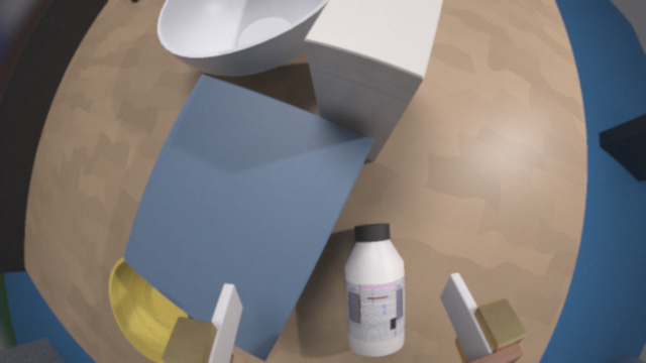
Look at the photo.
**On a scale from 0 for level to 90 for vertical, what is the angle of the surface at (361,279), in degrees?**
31

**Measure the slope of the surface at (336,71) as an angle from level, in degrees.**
90

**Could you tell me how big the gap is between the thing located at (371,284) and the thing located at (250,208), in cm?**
1.5

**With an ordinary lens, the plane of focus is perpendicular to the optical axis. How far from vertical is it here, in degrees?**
81

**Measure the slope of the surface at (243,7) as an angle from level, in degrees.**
41

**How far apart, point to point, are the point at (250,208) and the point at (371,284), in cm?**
10.5

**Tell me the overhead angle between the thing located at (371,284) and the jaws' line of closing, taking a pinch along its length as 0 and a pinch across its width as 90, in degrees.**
88

